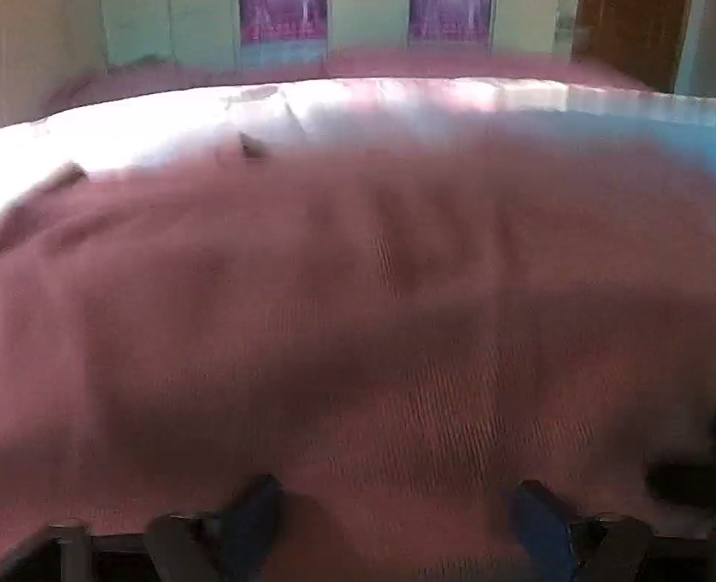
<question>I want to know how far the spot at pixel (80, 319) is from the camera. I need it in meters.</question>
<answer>It's about 0.20 m away.</answer>
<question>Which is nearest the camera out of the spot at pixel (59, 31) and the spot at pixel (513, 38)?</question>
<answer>That's the spot at pixel (59, 31).</answer>
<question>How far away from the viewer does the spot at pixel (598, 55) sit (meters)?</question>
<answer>Close to 2.91 m.</answer>
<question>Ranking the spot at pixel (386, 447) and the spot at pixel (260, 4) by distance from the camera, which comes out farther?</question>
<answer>The spot at pixel (260, 4) is farther.</answer>
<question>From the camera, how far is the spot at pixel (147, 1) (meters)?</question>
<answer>The spot at pixel (147, 1) sits about 2.13 m away.</answer>
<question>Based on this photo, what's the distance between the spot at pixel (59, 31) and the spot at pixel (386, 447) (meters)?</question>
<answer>I get 2.06 m.</answer>
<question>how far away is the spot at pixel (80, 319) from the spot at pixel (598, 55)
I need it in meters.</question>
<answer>Close to 3.41 m.</answer>
